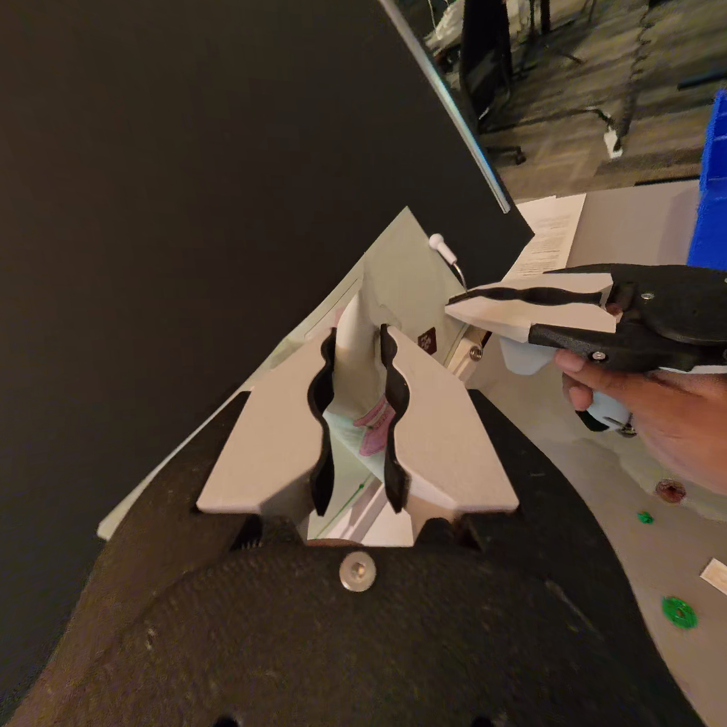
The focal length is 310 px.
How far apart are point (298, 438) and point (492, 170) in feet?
0.898

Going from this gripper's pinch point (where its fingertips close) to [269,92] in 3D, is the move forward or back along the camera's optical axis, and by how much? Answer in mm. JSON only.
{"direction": "forward", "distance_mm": 20}

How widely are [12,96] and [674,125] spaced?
2677 mm

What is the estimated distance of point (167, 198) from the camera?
15.2 centimetres

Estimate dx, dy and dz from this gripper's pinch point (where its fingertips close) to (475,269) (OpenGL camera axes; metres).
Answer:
(0.091, 0.063, -0.097)

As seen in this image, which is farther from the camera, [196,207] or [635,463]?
[635,463]

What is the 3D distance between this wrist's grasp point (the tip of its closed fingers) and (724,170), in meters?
0.571

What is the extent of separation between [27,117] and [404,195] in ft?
0.628

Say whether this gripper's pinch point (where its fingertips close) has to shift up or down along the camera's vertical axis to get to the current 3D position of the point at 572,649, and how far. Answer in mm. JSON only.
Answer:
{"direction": "down", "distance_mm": 54}

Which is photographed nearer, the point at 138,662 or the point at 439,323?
the point at 138,662

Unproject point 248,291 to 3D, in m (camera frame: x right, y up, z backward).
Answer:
(-0.065, 0.040, -0.171)

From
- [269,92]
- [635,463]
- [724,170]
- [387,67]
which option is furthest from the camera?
[724,170]

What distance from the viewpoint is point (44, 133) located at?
5.14 inches

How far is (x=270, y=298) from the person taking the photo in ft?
0.580

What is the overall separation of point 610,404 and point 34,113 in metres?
0.355

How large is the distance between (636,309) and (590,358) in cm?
4.1

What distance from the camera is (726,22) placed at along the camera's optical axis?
6.577 ft

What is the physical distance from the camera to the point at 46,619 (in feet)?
0.443

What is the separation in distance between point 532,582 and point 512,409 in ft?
1.059

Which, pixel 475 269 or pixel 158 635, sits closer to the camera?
pixel 158 635

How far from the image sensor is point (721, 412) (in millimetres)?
163

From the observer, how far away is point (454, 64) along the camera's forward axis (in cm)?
196.6

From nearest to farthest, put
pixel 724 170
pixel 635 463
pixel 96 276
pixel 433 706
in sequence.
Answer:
pixel 433 706 < pixel 96 276 < pixel 635 463 < pixel 724 170

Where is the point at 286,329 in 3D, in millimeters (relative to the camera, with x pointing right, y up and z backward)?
(-46, 20, -181)

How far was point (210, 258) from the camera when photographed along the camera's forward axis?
162 millimetres

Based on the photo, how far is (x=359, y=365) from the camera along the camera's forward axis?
0.129 meters

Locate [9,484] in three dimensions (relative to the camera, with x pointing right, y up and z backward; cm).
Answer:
(-15.1, -5.2, -13.0)
